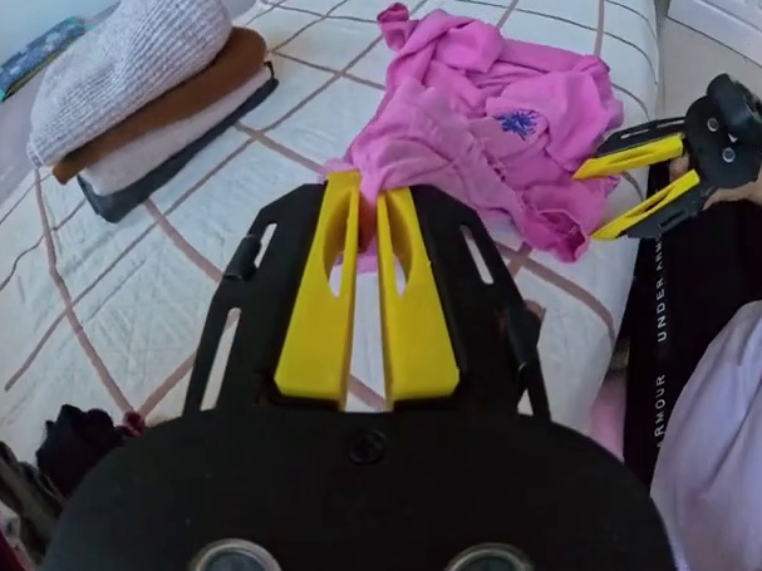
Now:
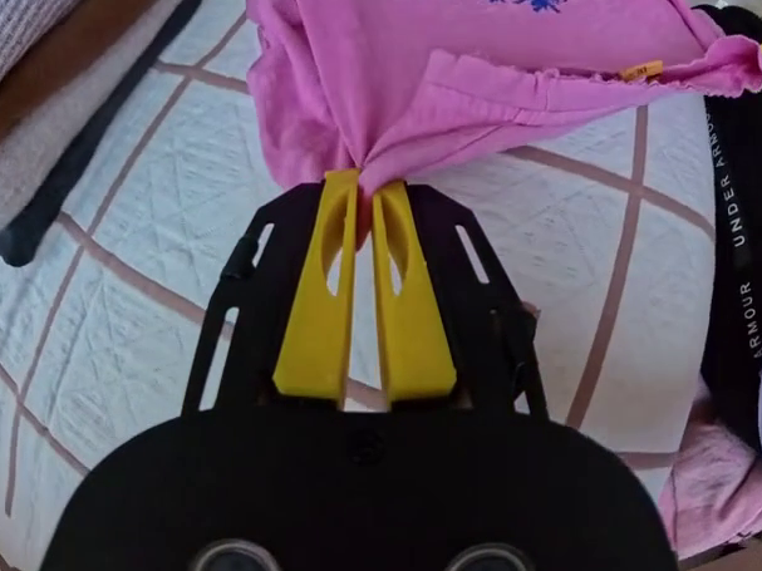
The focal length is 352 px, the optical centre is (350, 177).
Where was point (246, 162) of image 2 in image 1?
[273, 196]
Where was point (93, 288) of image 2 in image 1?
[155, 247]
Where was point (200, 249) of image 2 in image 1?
[229, 238]
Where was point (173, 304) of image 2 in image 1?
[204, 266]
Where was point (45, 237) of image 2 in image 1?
[132, 210]
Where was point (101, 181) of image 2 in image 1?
[181, 187]
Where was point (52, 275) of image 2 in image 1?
[128, 234]
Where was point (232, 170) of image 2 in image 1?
[263, 198]
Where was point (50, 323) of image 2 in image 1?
[117, 262]
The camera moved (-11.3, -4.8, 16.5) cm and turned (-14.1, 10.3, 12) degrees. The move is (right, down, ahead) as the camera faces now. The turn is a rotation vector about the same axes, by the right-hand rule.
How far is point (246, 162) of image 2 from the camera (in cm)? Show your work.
Match in image 1: (273, 196)
Lens distortion: small
Without the rotation = (273, 196) rotated by (14.1, -10.3, -12) degrees = (199, 131)
Disparity in x = 199 - 246 = -47 px
Pixels from centre = 199 - 350 = -151 px
Depth = (focal length · move right - pixels from centre · move ahead) / disparity = (352 · (-11.3) - (-151) · 16.5) / (-47) = (-3977.6 - (-2491.5)) / (-47) = -1486.1 / (-47) = 31.6 cm
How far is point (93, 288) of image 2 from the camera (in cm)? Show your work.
Match in image 1: (155, 247)
Lens distortion: too large to triangulate
Depth ≈ 28.1 cm
